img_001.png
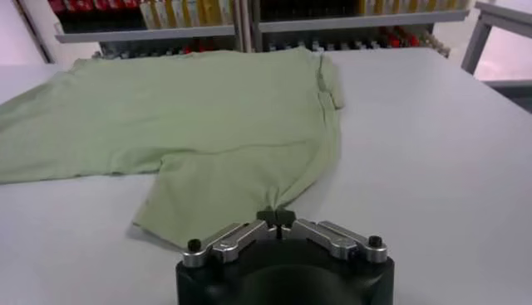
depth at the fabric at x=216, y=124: 37.7 centimetres
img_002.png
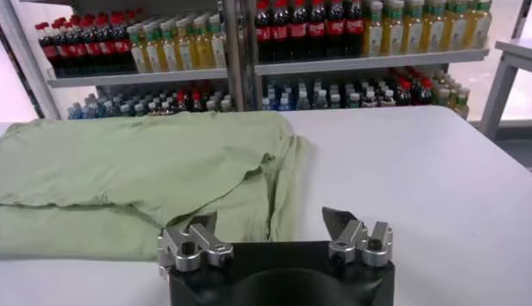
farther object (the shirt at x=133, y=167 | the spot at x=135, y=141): the spot at x=135, y=141
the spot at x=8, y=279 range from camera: 24.5 centimetres
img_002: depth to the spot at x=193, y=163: 38.6 centimetres
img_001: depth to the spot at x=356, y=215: 24.4 centimetres
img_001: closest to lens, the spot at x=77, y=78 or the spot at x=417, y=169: the spot at x=417, y=169
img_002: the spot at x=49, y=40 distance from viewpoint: 123.8 centimetres
